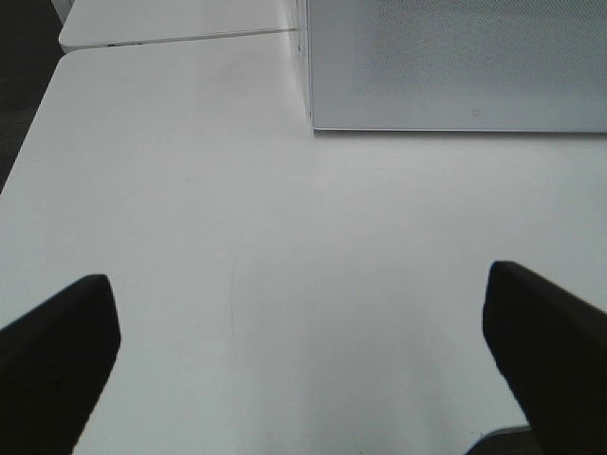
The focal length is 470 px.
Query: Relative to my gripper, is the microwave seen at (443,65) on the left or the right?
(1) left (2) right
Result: (2)
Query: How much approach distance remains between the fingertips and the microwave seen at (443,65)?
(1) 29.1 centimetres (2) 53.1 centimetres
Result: (1)
